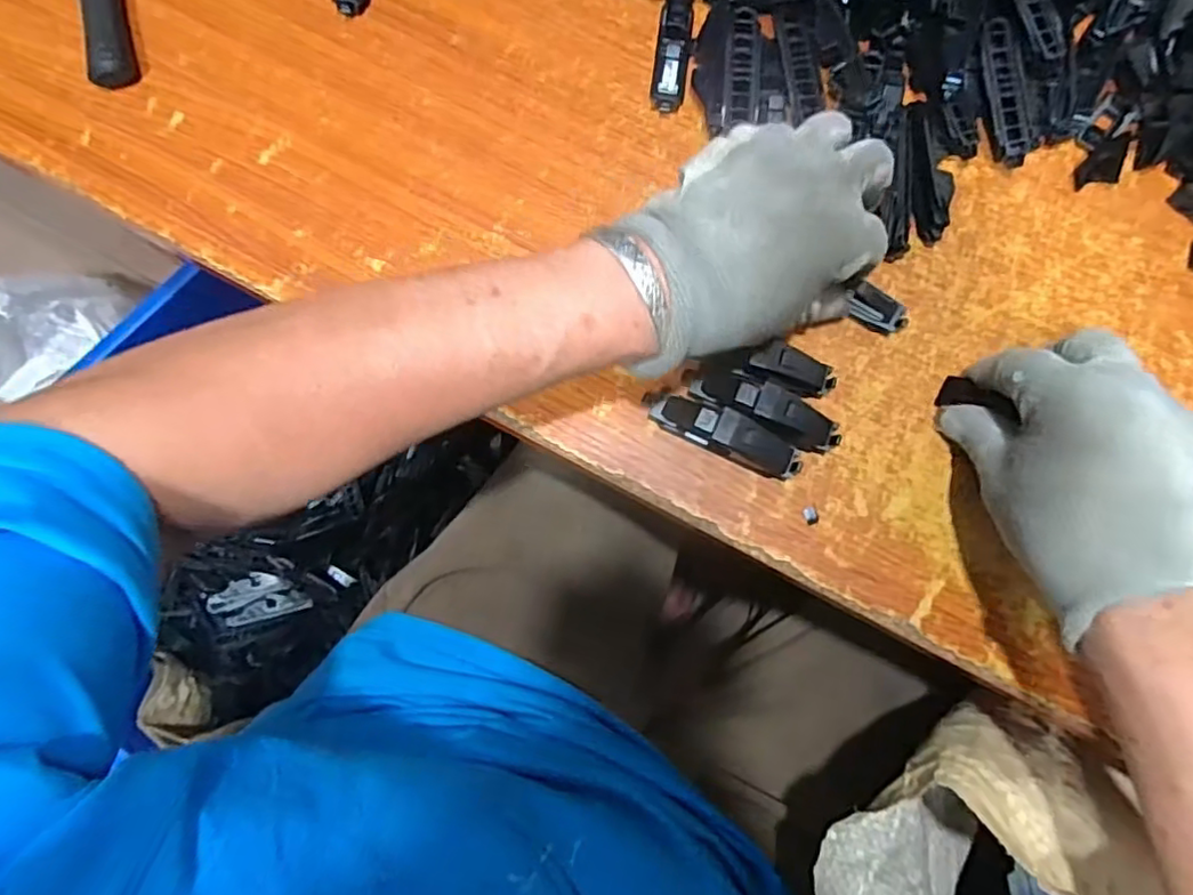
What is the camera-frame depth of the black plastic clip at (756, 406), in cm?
35.3
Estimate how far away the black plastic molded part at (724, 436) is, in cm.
35.1
